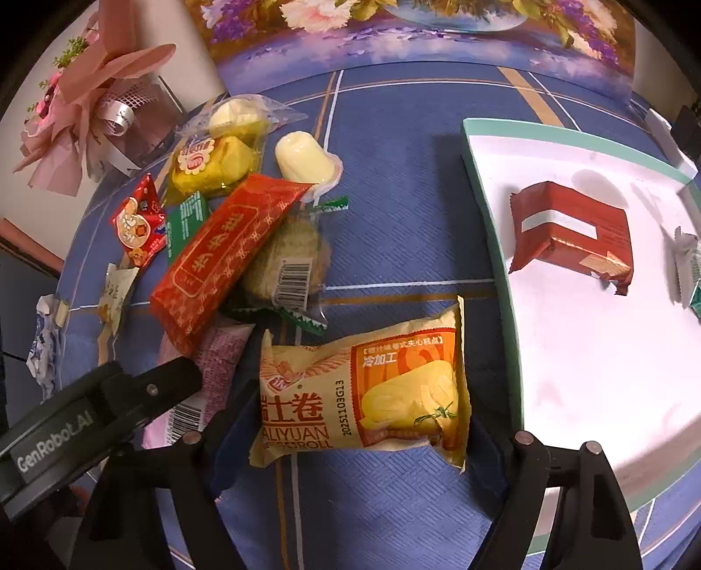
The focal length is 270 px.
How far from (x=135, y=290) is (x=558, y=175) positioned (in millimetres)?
364

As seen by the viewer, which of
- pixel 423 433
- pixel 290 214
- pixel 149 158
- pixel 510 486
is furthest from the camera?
pixel 149 158

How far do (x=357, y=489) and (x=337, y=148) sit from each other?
0.221 meters

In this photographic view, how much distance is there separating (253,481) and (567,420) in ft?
0.555

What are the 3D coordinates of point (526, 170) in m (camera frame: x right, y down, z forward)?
(0.115, -0.092, 0.136)

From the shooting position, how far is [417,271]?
13.6 centimetres

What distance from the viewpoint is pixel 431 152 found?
0.523 feet

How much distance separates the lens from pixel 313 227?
0.137m

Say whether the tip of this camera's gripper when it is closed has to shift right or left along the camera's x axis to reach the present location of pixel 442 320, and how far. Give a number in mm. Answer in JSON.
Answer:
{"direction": "right", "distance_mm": 31}

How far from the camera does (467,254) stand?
0.133m

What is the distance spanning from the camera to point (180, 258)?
0.135m

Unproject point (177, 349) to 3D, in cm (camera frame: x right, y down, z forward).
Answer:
(-9.4, 2.2, 11.9)

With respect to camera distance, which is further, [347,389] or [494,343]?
[494,343]

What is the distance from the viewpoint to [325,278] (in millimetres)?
147

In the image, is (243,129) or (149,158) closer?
(243,129)

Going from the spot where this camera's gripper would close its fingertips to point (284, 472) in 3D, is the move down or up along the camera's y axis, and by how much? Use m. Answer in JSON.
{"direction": "down", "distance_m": 0.050}

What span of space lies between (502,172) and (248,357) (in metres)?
0.195

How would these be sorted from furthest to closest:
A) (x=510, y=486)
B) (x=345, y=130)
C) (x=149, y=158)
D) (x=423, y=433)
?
(x=149, y=158)
(x=345, y=130)
(x=423, y=433)
(x=510, y=486)

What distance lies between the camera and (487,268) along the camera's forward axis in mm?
128

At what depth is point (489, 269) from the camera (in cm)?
12.8

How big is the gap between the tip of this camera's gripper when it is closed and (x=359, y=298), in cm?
4.2

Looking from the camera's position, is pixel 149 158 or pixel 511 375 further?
pixel 149 158

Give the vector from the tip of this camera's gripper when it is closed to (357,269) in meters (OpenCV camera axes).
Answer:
(0.000, -0.057, 0.015)

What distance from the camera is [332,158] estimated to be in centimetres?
17.1

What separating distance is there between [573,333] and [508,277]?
56mm

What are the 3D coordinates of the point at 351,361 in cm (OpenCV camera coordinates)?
(-0.1, 1.9, 9.5)

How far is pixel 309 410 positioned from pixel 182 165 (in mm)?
214
